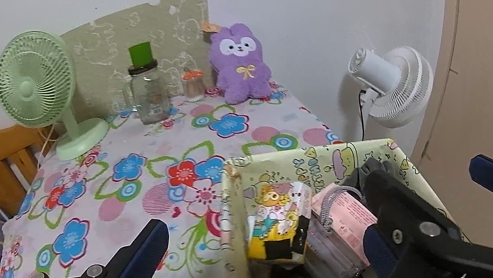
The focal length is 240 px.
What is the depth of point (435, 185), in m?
1.080
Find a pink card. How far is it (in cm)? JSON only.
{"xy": [342, 224], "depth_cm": 20.7}
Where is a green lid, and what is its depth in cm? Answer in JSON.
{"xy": [141, 55], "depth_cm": 42.5}
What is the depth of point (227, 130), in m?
0.460
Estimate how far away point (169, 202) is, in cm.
32.0
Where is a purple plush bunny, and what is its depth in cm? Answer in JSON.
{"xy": [241, 65], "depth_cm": 52.5}
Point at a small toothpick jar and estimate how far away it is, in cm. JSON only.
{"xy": [193, 84], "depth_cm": 55.3}
